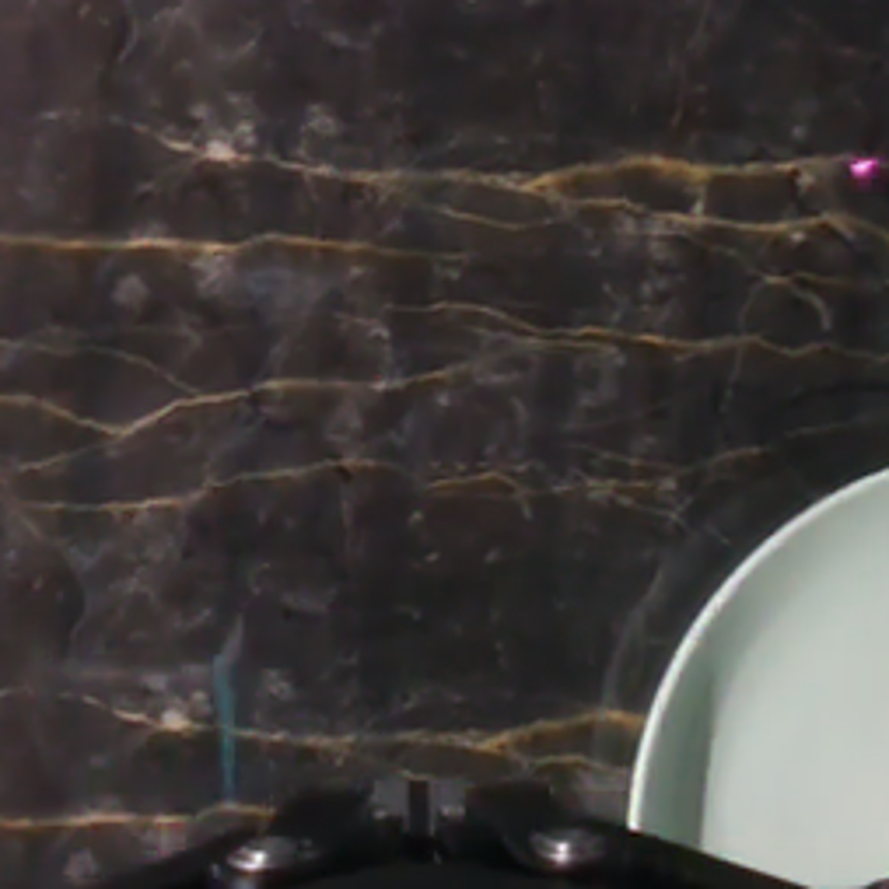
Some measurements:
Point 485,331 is 0.0 cm above the tabletop.
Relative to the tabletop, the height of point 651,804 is 2.3 cm.
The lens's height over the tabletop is 40.5 cm.
